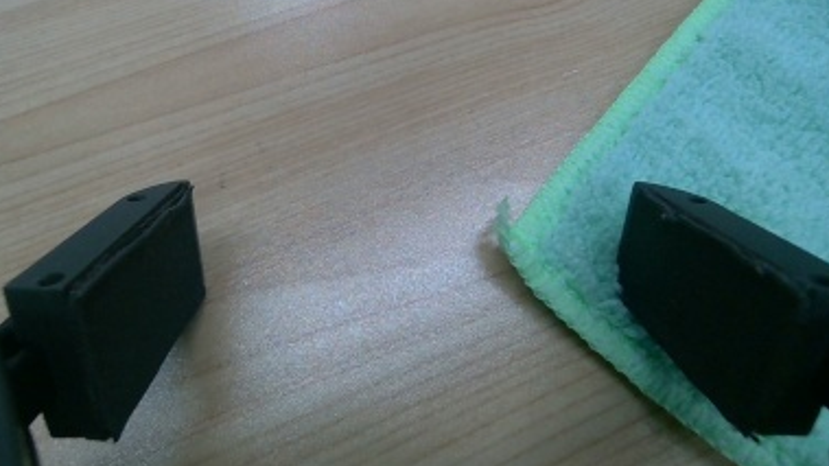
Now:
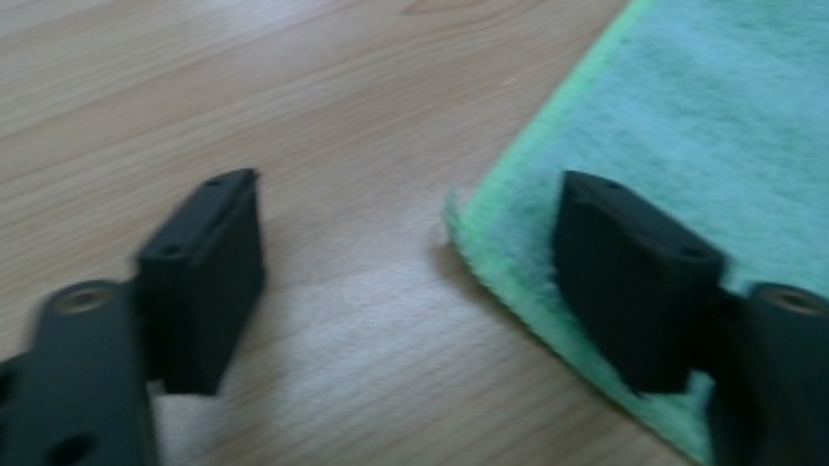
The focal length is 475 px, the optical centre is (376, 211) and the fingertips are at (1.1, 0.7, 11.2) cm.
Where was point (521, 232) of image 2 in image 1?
[582, 244]
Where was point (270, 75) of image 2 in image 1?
[310, 55]
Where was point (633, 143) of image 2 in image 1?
[707, 151]
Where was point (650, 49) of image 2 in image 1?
[729, 48]
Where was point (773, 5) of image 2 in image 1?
out of view
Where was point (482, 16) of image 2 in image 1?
[545, 0]
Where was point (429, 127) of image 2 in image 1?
[485, 117]
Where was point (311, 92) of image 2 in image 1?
[361, 74]
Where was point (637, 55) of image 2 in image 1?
[714, 55]
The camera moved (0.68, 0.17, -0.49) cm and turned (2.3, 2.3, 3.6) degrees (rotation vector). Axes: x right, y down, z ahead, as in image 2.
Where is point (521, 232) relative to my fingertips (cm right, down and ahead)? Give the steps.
In image 1: (582, 244)
Lens distortion: small
With the camera's turn undone = (582, 244) rotated by (-2.3, -2.3, -3.6) degrees = (563, 250)
Shift in x = 563 - 521 = 42 px
Pixels from centre = 563 - 376 = 187 px
Depth = (focal length * move right - pixels from centre * move ahead) / shift = (475 * 0.68 - 187 * (-0.49)) / 42 = (323 - (-91.63)) / 42 = 414.63 / 42 = 9.9 cm
Right of the camera = (x - centre x) * depth / focal length = (521 - 376) * 9.9 / 475 = 3.0 cm
Down from the camera = (y - centre y) * depth / focal length = (232 - 211) * 9.9 / 475 = 0.4 cm
Offset = (right, down, depth) - fingertips = (3.0, 0.4, 9.9) - (1.1, 0.7, 11.2) = (1.9, -0.3, -1.3) cm
Between the fingers? yes
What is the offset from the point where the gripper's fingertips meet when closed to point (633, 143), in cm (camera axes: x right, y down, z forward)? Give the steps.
In image 1: (707, 151)
Lens distortion: small
With the camera's turn undone = (707, 151) rotated by (-2.3, -2.3, -3.6) degrees = (674, 152)
Shift in x = 674 - 633 = 41 px
Pixels from centre = 674 - 376 = 298 px
Depth = (focal length * move right - pixels from centre * move ahead) / shift = (475 * 0.68 - 298 * (-0.49)) / 41 = (323 - (-146.02)) / 41 = 469.02 / 41 = 11.4 cm
Right of the camera = (x - centre x) * depth / focal length = (633 - 376) * 11.4 / 475 = 6.2 cm
Down from the camera = (y - centre y) * depth / focal length = (143 - 211) * 11.4 / 475 = -1.6 cm
Offset = (right, down, depth) - fingertips = (6.2, -1.6, 11.4) - (1.1, 0.7, 11.2) = (5.1, -2.3, 0.2) cm
Between the fingers? no
